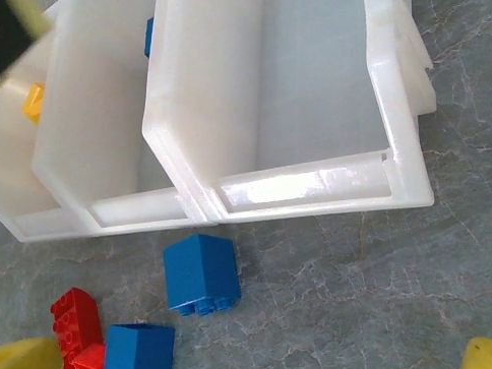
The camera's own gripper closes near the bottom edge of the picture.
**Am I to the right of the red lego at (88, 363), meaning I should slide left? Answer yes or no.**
Yes

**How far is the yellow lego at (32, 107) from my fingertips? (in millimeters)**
341mm

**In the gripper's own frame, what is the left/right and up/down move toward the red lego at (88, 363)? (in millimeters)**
Left: 118mm; down: 140mm

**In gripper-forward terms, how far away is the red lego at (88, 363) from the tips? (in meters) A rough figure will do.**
0.13m

